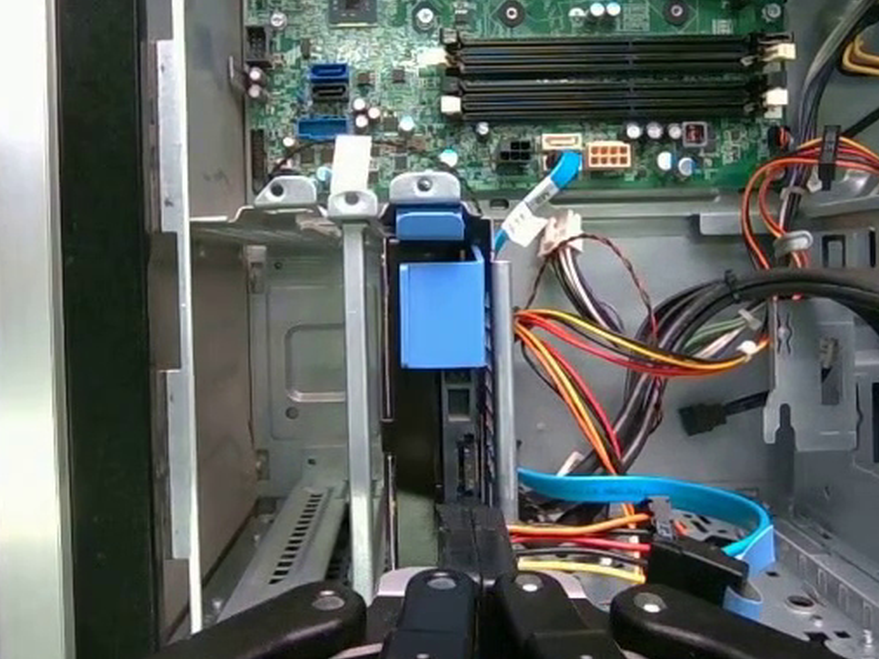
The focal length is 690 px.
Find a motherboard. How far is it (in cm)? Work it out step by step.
Position in the image: (457, 4)
Opposite edges: (244, 19), (784, 19)
Size in pixels = 784 - 244 = 540 px
Actual size ≈ 24.7 cm
Distance = focal length * actual size / size in pixels = 690 * 24.7 / 540 = 31.6 cm
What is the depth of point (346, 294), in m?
0.174
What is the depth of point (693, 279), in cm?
32.5
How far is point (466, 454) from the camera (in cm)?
17.6
